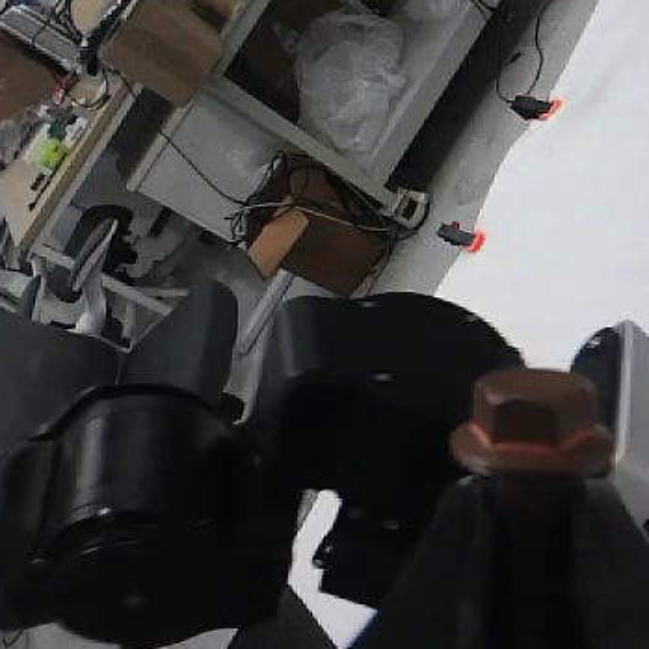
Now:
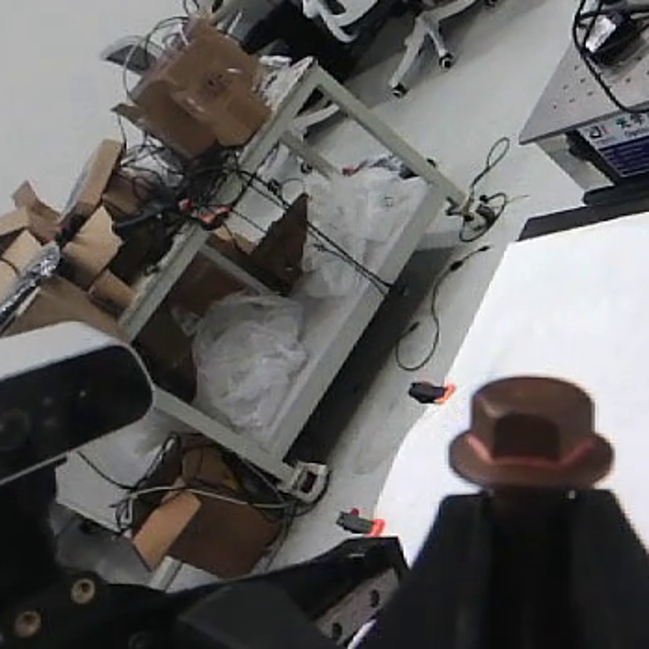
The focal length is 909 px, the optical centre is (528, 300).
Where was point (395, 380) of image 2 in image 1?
[495, 112]
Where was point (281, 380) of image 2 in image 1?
[382, 105]
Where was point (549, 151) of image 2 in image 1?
out of view
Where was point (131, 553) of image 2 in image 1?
[247, 263]
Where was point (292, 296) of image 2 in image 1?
[392, 17]
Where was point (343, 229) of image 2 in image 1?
out of view
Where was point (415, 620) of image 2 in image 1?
on the gripper
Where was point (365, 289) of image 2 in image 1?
[467, 11]
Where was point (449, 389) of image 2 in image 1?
[554, 104]
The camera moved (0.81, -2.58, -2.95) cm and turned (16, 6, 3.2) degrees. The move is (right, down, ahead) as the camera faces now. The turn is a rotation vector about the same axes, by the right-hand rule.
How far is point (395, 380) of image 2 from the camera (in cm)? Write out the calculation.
In image 1: (495, 112)
Lens distortion: small
Corrected for the turn = (495, 112) rotated by (-16, -6, -3.2) degrees = (397, 373)
Parallax in y = 373 - 380 = -7 px, too small to triangulate
Depth by eye: about 238.7 cm
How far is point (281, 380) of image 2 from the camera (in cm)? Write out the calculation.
In image 1: (382, 105)
Lens distortion: small
Corrected for the turn = (382, 105) rotated by (-16, -6, -3.2) degrees = (282, 372)
Parallax in y = 372 - 380 = -8 px, too small to triangulate
Depth by eye: about 241.5 cm
